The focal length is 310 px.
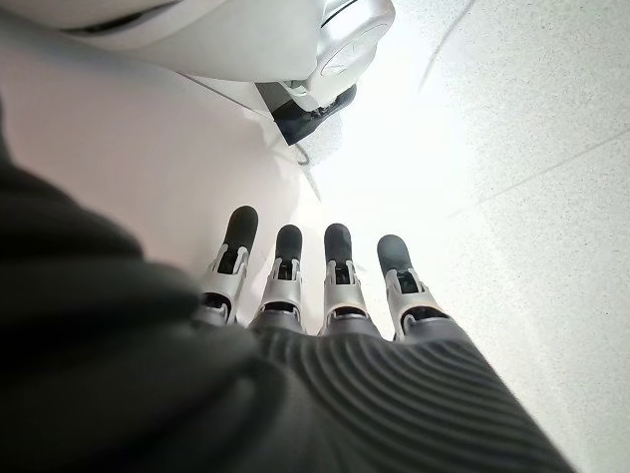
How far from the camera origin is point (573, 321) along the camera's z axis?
24.08 inches

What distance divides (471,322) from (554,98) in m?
0.400

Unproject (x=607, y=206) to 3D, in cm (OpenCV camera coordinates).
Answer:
(47.3, -5.2, 55.5)

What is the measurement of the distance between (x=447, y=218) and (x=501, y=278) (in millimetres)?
147

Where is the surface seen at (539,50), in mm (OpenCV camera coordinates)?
(339, -284, 498)

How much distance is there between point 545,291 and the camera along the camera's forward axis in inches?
23.70

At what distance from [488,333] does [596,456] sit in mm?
329

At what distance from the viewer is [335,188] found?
58.7 cm

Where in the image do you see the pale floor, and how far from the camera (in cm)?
(514, 128), 53.1 cm

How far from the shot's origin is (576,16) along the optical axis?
48.5 cm

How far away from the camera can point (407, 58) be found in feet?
1.691

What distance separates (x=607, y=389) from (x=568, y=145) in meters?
0.456

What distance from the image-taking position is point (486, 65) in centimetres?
50.8

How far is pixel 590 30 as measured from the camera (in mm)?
489

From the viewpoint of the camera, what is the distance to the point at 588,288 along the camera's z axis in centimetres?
59.4
